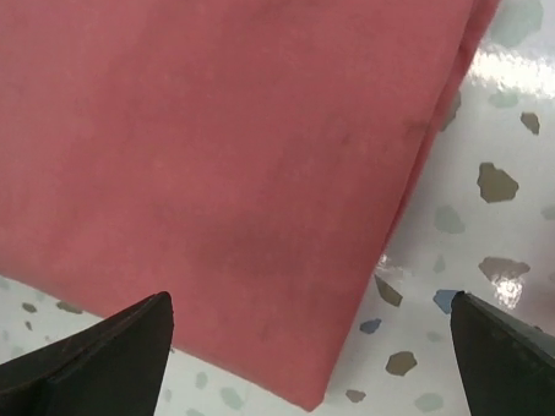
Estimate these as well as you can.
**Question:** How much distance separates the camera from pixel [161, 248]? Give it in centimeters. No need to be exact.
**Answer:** Around 23 cm.

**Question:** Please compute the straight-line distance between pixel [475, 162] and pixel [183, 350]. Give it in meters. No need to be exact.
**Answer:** 0.17 m or so.

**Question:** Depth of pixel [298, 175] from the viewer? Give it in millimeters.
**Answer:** 212 mm or so.

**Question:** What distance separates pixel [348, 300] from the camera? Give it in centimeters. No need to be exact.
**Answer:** Its depth is about 22 cm.

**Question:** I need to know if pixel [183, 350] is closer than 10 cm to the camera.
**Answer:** no

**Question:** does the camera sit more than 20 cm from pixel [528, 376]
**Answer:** no

